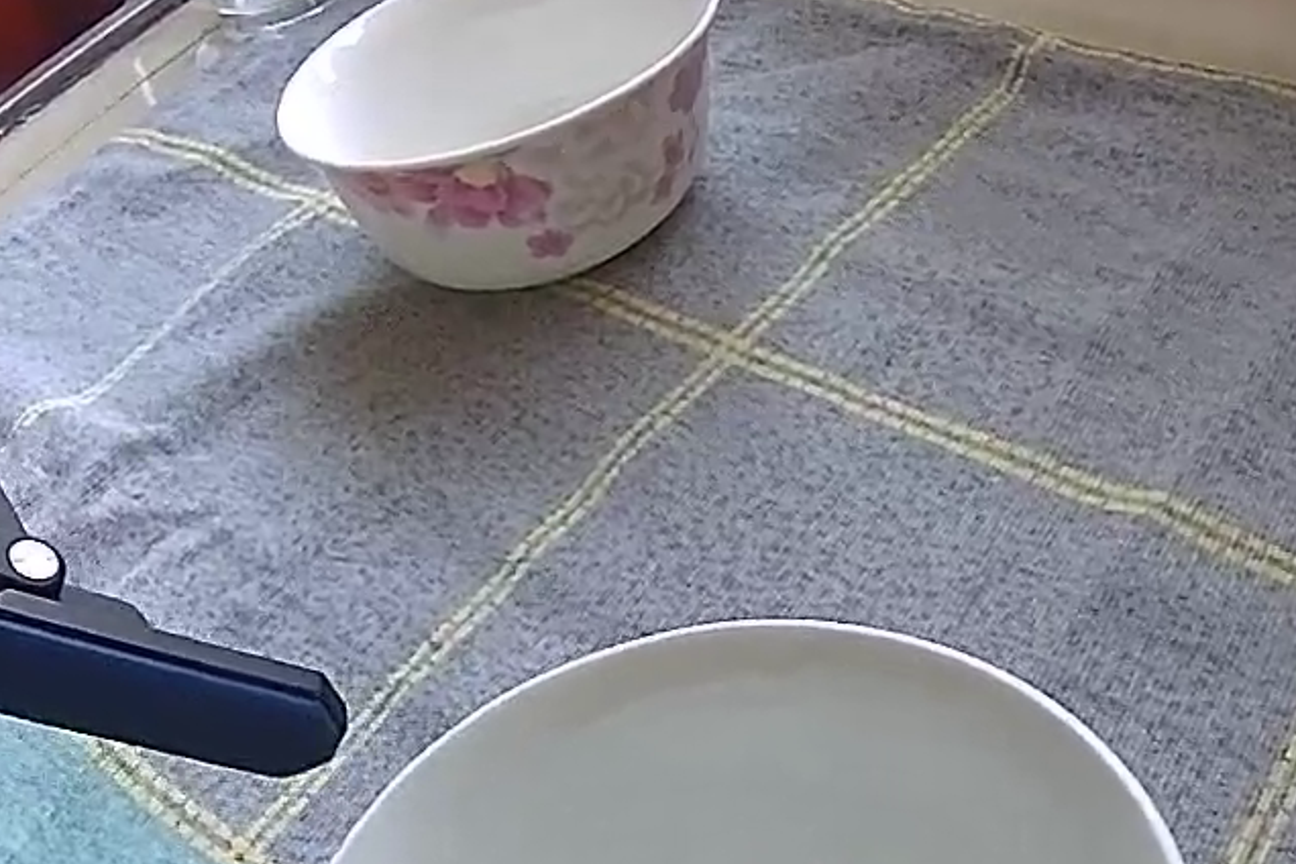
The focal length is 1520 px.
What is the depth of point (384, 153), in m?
0.372
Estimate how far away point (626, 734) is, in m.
0.177
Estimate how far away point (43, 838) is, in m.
0.272
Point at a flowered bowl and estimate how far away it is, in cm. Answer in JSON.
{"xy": [591, 45], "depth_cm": 38.8}
